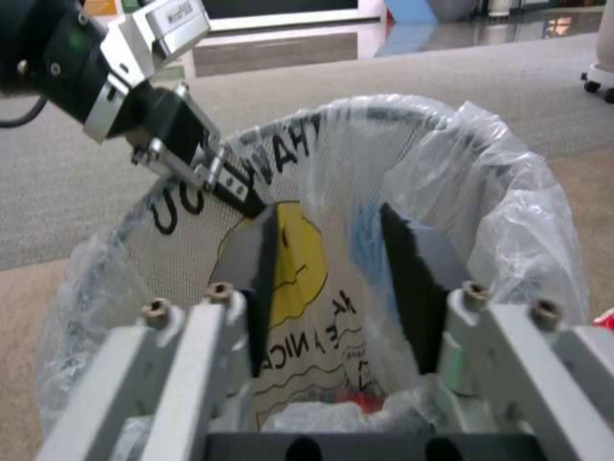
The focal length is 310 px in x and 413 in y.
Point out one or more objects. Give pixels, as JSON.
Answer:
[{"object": "clear liner", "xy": [511, 211]}]

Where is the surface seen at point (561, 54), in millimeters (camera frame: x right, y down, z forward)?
(2034, -1066, 2434)

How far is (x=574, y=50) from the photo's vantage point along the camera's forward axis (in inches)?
100.10

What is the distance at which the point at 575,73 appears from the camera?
74.63 inches

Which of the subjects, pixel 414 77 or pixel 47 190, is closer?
pixel 47 190

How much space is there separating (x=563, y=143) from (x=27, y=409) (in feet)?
5.004

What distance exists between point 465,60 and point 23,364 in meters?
2.946

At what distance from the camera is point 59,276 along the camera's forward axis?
682mm

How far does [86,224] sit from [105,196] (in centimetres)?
9.9

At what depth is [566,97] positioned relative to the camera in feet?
4.993

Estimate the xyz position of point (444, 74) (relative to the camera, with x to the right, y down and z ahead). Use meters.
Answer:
(0.953, -0.819, 2.121)

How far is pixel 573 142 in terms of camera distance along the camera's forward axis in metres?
1.072

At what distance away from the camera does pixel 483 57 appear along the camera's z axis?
2586 millimetres

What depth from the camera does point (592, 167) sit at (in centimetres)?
91.6

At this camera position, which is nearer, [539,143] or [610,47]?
[539,143]

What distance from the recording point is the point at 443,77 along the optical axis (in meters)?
2.014

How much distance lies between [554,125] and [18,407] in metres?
1.693

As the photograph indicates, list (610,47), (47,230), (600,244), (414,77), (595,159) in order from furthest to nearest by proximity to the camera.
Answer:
1. (414,77)
2. (610,47)
3. (595,159)
4. (47,230)
5. (600,244)
